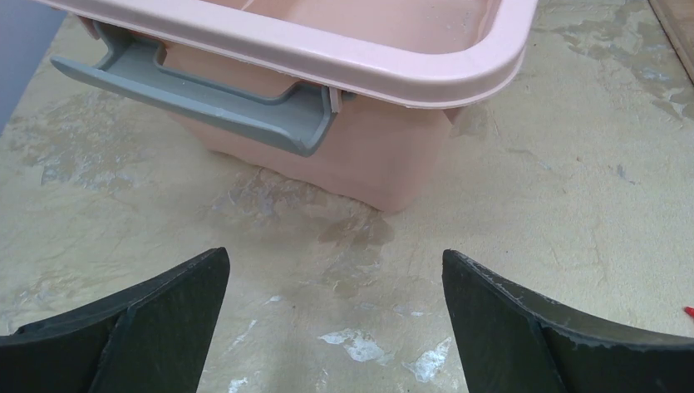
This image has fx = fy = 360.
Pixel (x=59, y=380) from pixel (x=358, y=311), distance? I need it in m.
0.166 m
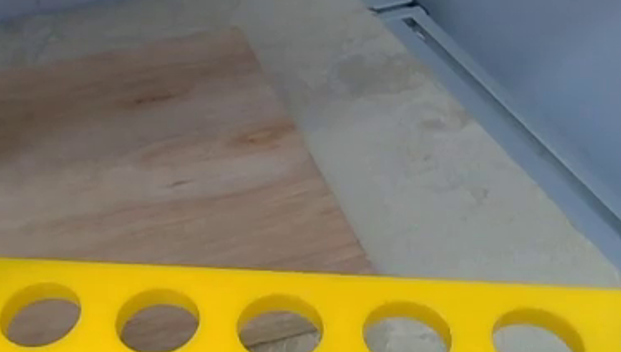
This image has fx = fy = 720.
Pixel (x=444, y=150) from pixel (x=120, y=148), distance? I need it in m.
0.165 m
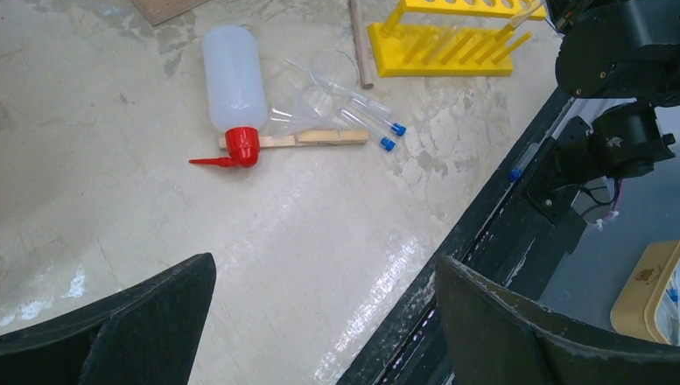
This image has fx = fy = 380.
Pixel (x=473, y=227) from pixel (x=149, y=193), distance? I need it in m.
0.393 m
